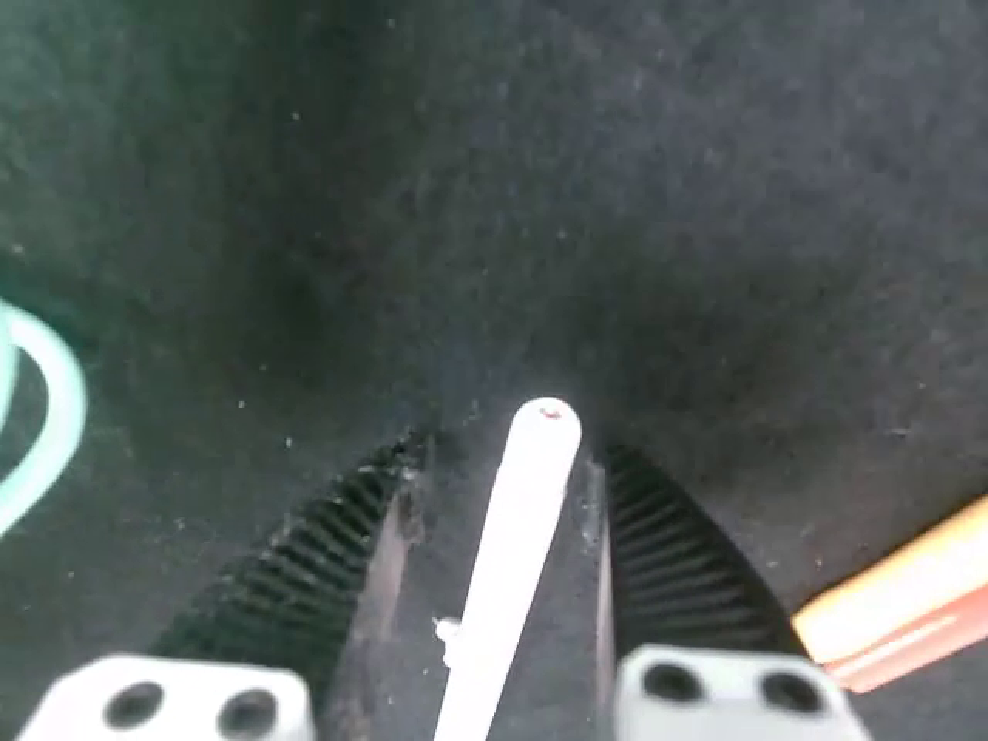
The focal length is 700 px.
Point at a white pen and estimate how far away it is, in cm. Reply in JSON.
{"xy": [517, 533], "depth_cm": 13.9}
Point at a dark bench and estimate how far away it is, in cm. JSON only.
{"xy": [619, 186], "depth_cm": 9.6}
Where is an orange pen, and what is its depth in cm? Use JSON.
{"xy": [903, 602], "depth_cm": 12.9}
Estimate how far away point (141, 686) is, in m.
0.08
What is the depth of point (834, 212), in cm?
9.6
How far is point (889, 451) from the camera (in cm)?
11.7
